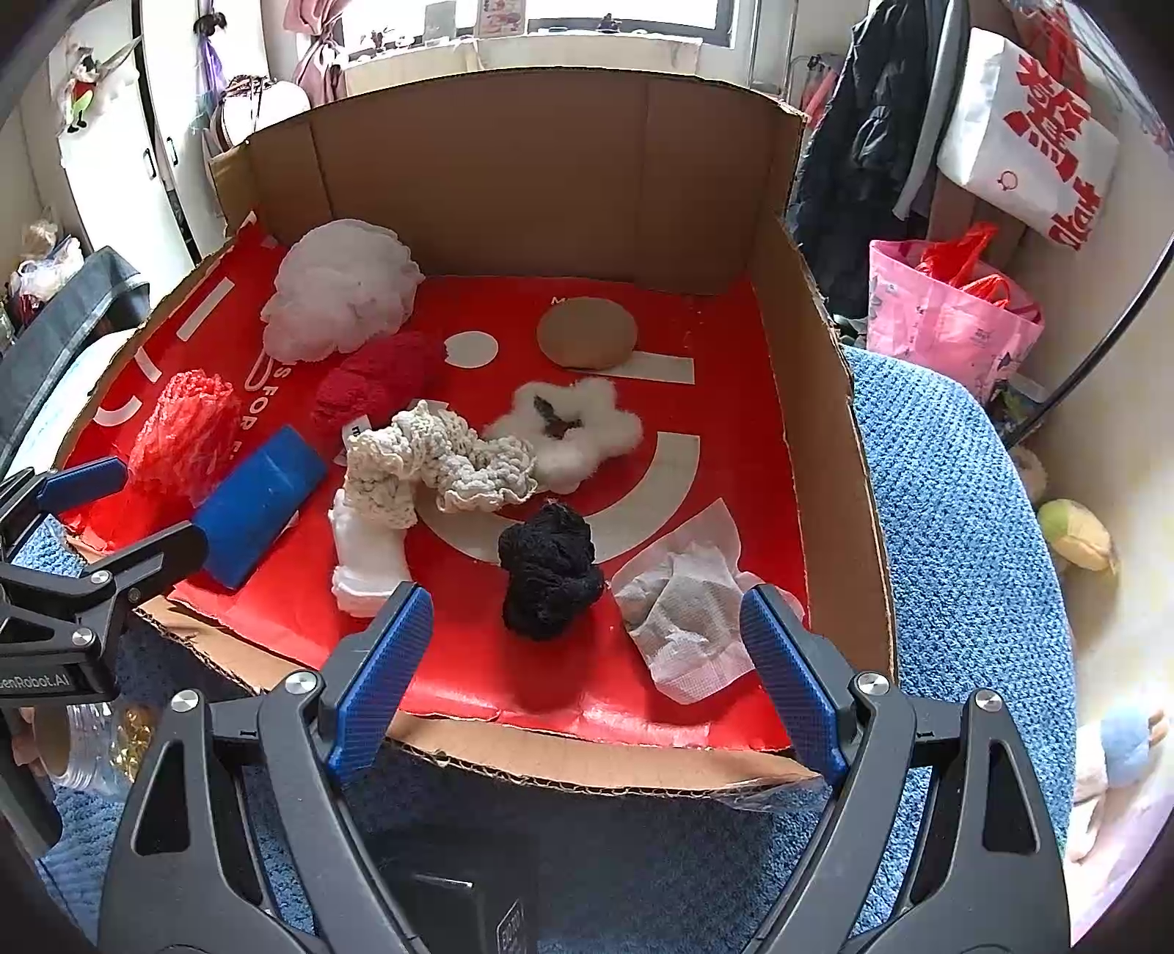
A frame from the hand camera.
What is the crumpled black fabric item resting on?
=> The crumpled black fabric item is on the red bottom of the cardboard box.
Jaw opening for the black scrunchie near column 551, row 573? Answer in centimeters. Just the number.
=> 2.9
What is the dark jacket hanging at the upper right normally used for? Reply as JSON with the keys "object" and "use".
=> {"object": "jacket", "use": "wearing to keep warm"}
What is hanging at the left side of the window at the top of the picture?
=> A pink curtain
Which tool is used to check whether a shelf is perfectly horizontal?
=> A spirit level
